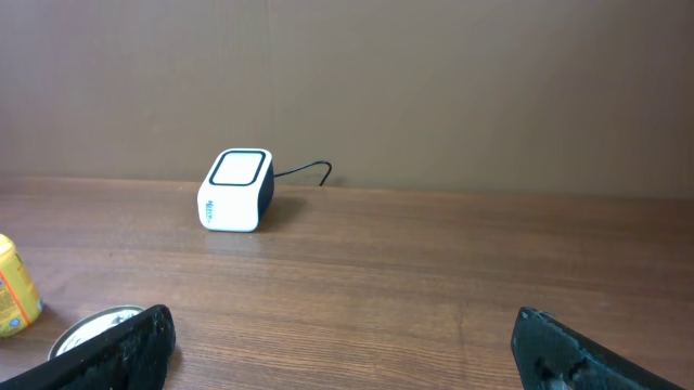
Q: What lateral correction lines the TCP up with the round tin at <106, 319>? Roughly is fine. Spell it out.
A: left twenty-one centimetres
Q: So how far away from us is the round tin at <106, 319> in this picture? Roughly is fine. Spell it out.
A: thirty-one centimetres
Q: Is the yellow can at <20, 299> leftwards compared to the claw? Reply YES or NO.
A: YES
Q: Estimate depth: the yellow can at <20, 299>. Roughly is fine. Spell it out.
A: thirty-four centimetres
